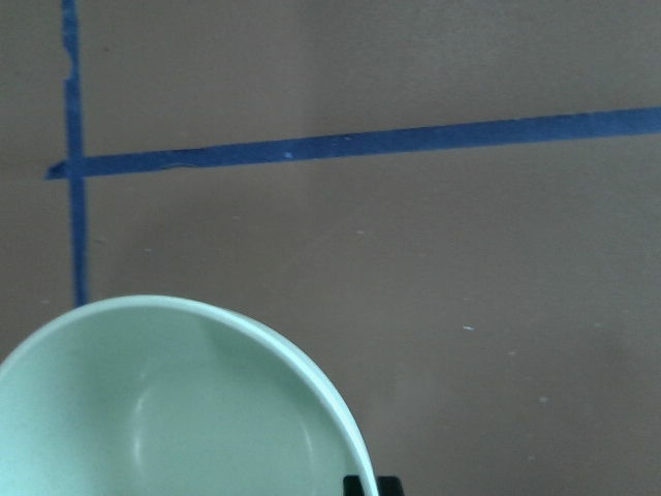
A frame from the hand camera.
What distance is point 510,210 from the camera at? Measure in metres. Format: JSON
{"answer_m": 0.196}
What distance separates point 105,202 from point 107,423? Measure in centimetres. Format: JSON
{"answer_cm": 10.7}
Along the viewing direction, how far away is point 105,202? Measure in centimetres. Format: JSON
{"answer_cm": 23.9}
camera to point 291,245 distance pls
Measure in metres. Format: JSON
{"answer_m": 0.217}
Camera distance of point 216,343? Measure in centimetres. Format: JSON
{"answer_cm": 19.2}
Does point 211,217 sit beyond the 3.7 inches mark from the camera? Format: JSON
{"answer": true}
